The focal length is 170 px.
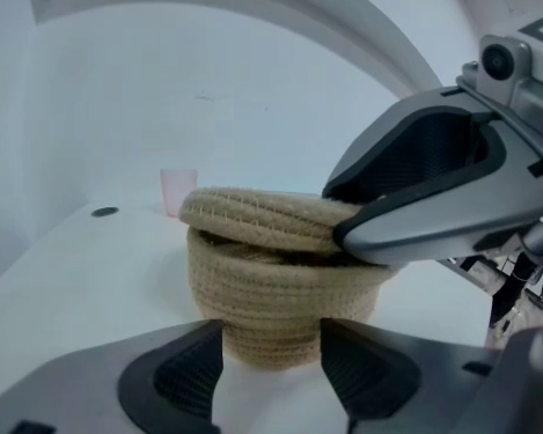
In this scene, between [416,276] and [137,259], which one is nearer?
[137,259]

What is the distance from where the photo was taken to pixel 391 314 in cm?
15.9

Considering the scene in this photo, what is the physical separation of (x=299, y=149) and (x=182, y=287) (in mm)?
529

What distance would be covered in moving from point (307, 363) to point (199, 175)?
1.598ft

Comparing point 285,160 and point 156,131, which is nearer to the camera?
point 156,131

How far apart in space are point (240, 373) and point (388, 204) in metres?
0.141

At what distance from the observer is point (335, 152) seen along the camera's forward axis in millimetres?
620

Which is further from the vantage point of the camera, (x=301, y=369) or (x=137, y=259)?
(x=137, y=259)

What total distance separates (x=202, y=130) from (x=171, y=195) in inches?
8.51

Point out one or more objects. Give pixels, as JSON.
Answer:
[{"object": "beige coiled-rope box", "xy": [284, 300]}]

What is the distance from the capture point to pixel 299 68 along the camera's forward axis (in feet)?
1.508

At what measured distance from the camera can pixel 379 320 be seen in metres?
0.152

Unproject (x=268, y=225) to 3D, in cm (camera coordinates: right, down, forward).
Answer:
(-0.2, 0.4, 9.3)

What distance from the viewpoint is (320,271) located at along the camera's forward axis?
0.270 ft

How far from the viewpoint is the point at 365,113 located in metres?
0.613

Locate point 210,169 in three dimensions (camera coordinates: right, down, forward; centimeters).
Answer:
(-17.2, -13.6, 47.4)

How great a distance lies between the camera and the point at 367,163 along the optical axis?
0.337 feet

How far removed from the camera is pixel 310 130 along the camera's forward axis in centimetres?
55.1
